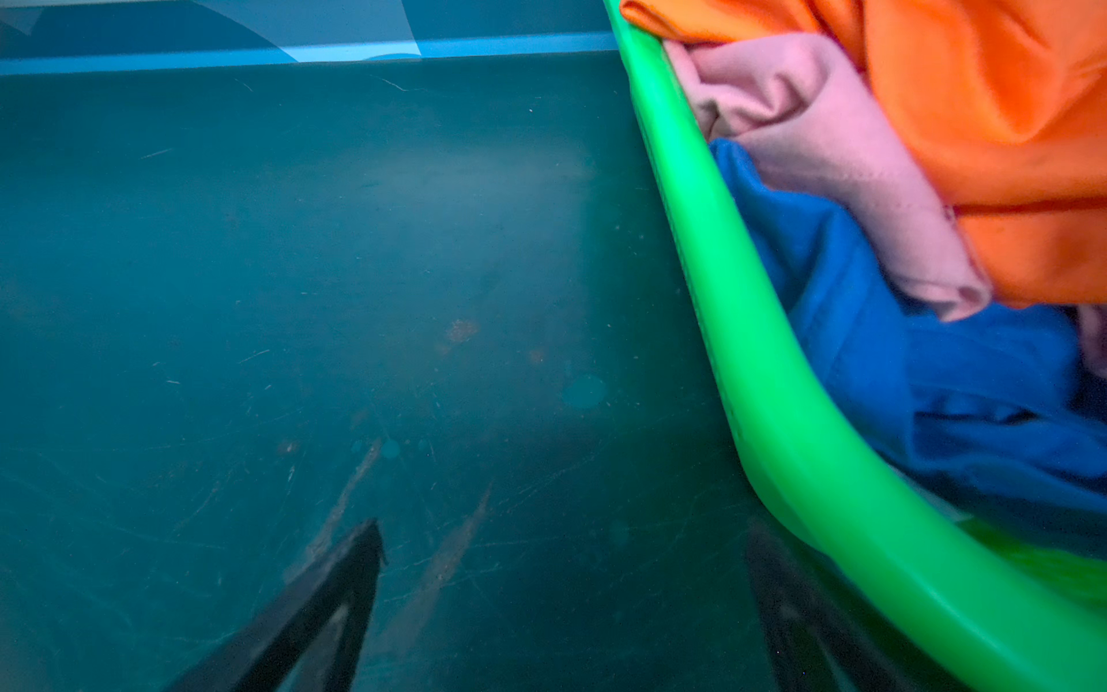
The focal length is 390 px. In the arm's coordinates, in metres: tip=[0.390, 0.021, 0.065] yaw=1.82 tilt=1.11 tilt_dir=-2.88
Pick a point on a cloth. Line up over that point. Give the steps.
Cloth: pixel (974, 399)
Spot straight below the gripper: (555, 573)
Offset right in the image: about 0.120 m
Offset up in the image: about 0.032 m
Image right, in the arm's axes = (cos(yaw), sin(yaw)) = (cos(1.82), sin(1.82)) = (-0.247, 0.969)
Image up, in the arm's axes = (-sin(yaw), cos(yaw)) = (-0.969, -0.247)
Move = offset right * image right + offset up * image up = 0.120 * (-0.247, 0.969) + 0.032 * (-0.969, -0.247) = (-0.061, 0.108) m
New position = tip + move = (0.390, 0.021) + (-0.061, 0.108) = (0.329, 0.129) m
Distance to move = sqrt((-0.061)^2 + 0.108^2) = 0.124 m
Already lined up (within 0.02 m)? 0.124 >= 0.02, so no
